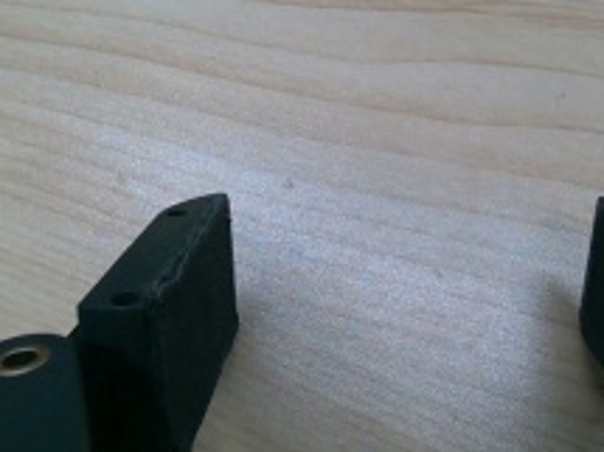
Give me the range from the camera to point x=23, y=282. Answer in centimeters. 11.5 centimeters
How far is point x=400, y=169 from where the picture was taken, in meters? 0.121 meters
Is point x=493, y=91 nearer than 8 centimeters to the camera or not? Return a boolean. False
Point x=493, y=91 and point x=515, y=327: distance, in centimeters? 5.3 centimeters
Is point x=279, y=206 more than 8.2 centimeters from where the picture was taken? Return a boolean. True
